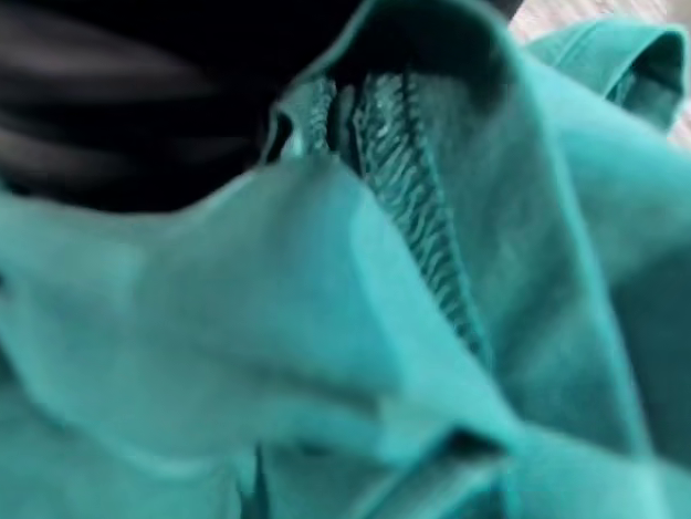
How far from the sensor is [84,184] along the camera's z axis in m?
0.083

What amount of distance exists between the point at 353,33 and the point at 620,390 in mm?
81

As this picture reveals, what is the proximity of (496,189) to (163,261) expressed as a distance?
58 millimetres

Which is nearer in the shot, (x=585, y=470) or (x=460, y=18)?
(x=585, y=470)

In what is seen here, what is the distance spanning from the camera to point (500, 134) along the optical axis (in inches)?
2.94

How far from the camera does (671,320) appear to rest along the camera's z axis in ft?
0.169

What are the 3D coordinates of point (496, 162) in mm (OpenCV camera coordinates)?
(29, -19, 70)

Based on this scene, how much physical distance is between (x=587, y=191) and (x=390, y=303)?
0.177ft

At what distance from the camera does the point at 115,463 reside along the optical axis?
0.175ft

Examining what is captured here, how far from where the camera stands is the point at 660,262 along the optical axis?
0.058 m

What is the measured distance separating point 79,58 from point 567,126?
4.47 inches

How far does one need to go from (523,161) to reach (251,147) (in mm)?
60

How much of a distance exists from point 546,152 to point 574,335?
38 mm

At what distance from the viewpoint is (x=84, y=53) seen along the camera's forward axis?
0.076 metres

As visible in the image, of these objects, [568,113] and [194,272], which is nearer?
[194,272]

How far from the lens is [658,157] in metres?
0.071

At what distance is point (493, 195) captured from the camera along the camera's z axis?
0.065 metres

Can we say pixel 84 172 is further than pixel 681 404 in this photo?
Yes

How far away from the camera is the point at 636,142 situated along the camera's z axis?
8.1cm

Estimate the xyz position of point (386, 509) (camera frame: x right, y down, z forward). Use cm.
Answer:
(0.6, 4.0, 5.4)

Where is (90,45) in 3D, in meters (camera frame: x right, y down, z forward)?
(-0.056, -0.046, 0.076)
